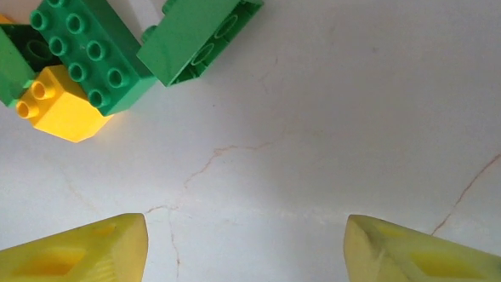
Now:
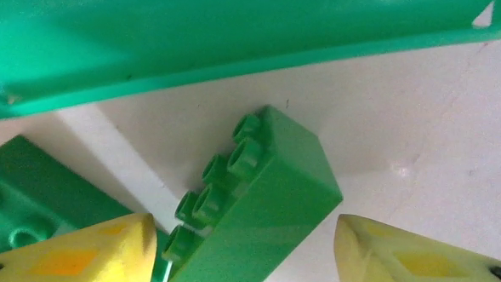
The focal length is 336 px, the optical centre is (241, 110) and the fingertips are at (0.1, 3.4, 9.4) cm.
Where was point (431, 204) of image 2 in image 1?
[345, 72]
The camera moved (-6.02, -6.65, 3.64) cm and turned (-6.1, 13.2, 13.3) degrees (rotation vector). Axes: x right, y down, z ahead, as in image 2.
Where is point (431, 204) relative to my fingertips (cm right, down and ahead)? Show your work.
Same point in image 1: (345, 72)
Lens distortion: small
Without the rotation = (345, 72) rotated by (6.1, -13.2, -13.3) degrees = (251, 24)
Parallax in x = 251 - 431 = -180 px
Pixels from centre = 251 - 241 = 10 px
Depth = (focal length * move right - pixels from centre * move ahead) / parallax = (336 * (-6.02) - 10 * 3.64) / (-180) = (-2022.72 - 36.4) / (-180) = -2059.12 / (-180) = 11.4 cm
Right of the camera = (x - centre x) * depth / focal length = (431 - 241) * 11.4 / 336 = 6.4 cm
Down from the camera = (y - centre y) * depth / focal length = (204 - 110) * 11.4 / 336 = 3.2 cm
From the fingertips = (right, down, depth) - fingertips = (6.4, 3.2, 11.4) - (0.1, 3.4, 9.4) = (6.3, -0.2, 2.0) cm
Between the fingers? no
